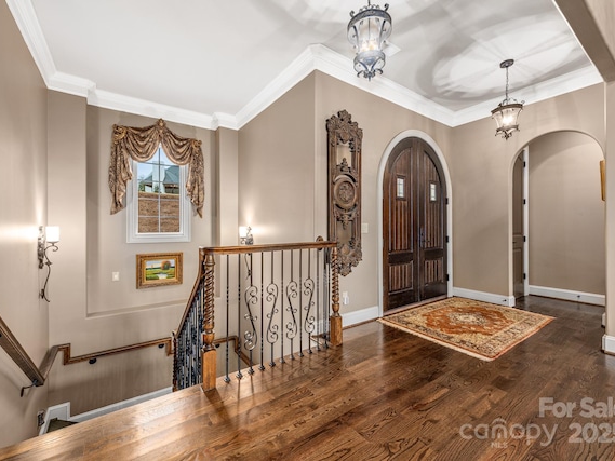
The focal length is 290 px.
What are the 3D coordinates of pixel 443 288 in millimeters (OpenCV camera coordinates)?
(2243, 963, 4775)

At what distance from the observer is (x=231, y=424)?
1713 mm

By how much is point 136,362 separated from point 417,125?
5.54m

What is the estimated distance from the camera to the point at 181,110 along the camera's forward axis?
480 centimetres

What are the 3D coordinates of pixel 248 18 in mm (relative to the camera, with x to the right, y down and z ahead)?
(-557, -1985, 2698)

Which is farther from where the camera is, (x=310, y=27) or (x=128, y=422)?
(x=310, y=27)

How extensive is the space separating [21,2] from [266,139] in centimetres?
263

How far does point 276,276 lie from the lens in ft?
12.5

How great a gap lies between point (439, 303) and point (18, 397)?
4.91 m

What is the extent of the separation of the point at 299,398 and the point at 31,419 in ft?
10.0

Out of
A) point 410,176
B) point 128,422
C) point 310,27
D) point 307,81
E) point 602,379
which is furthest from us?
point 410,176

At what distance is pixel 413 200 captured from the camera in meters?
4.30

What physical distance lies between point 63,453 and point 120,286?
3337 millimetres

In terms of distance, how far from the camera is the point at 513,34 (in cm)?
295

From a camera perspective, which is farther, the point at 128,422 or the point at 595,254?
the point at 595,254

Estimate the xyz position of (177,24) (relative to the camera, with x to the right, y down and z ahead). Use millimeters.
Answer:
(-1254, -1994, 2776)

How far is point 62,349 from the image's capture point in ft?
12.2

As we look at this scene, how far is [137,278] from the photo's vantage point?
4.51 m

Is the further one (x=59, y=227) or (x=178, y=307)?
(x=178, y=307)

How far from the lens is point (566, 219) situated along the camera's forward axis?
468cm

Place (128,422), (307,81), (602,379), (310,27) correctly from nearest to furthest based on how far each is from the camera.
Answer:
(128,422) < (602,379) < (310,27) < (307,81)

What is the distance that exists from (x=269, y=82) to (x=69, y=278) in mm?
3715

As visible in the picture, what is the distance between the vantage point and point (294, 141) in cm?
354
